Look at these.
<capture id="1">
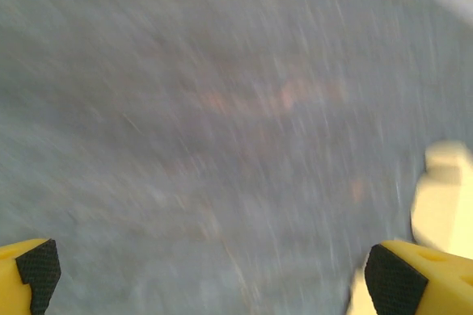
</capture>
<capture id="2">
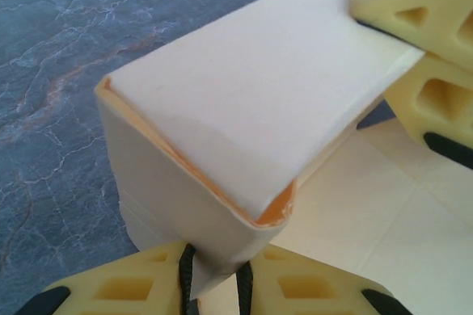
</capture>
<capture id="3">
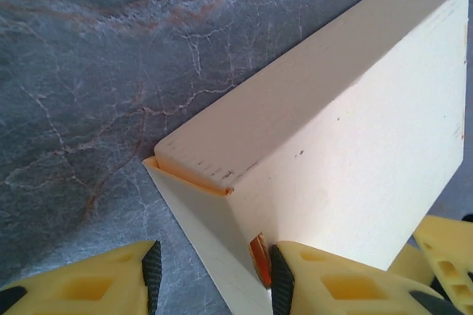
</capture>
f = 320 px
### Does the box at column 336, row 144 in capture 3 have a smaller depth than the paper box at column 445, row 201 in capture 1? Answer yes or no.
Yes

